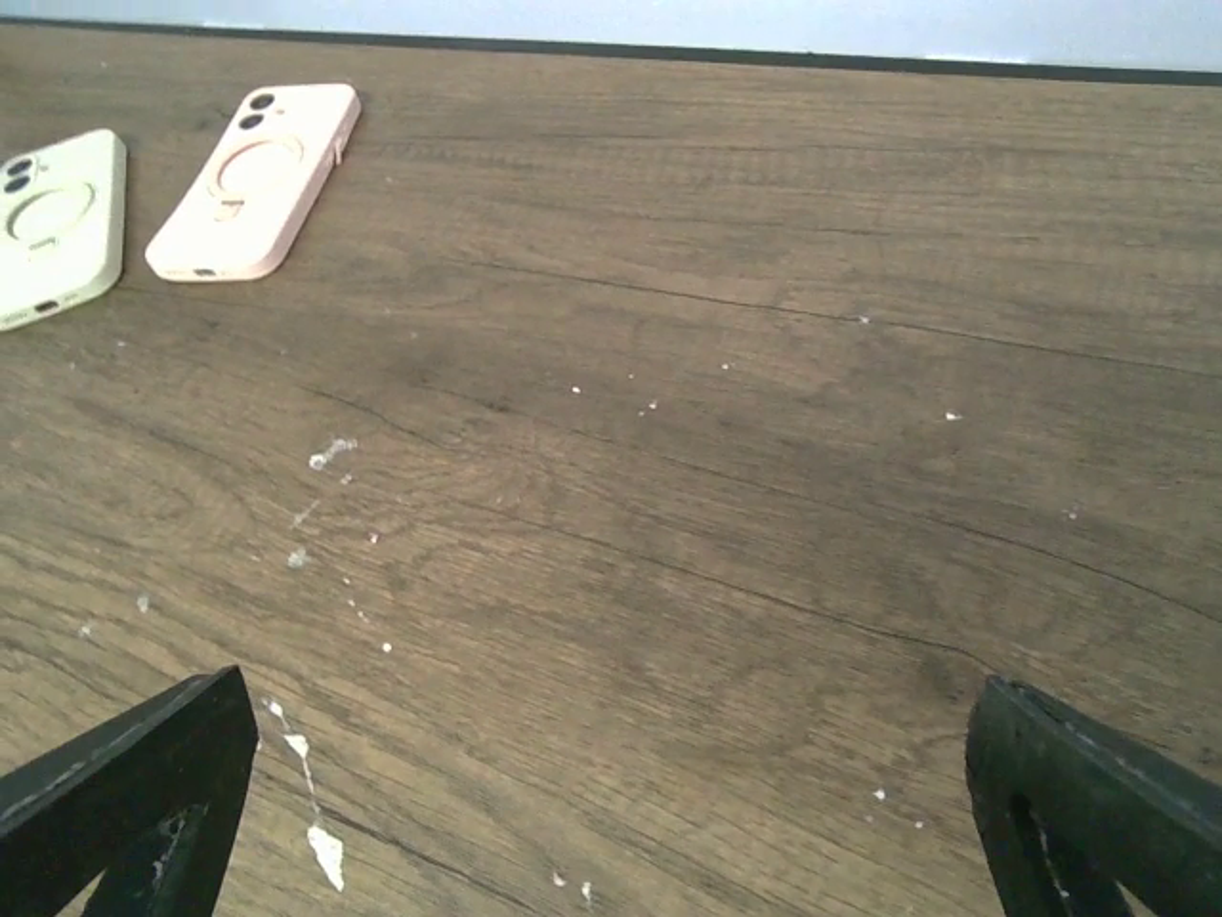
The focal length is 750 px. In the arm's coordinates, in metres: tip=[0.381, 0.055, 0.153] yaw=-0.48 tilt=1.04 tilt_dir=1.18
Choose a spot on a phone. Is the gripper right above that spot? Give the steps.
Phone: at (235, 224)
Spot straight below the gripper: (693, 855)
Error right in the picture ≈ -0.220 m
Error up in the picture ≈ 0.291 m
Picture right, in the arm's axes = (cos(yaw), sin(yaw)) = (cos(-0.48), sin(-0.48)) = (0.887, -0.462)
Picture up, in the arm's axes = (-sin(yaw), cos(yaw)) = (0.462, 0.887)
Move = error right × picture right + error up × picture up = -0.220 × (0.887, -0.462) + 0.291 × (0.462, 0.887) = (-0.061, 0.360) m
Target = tip + move = (0.381, 0.055) + (-0.061, 0.360) = (0.320, 0.415) m
Distance to move = √((-0.061)² + 0.360²) = 0.365 m
Lined up (within 0.02 m)? 0.365 ≥ 0.02, so no
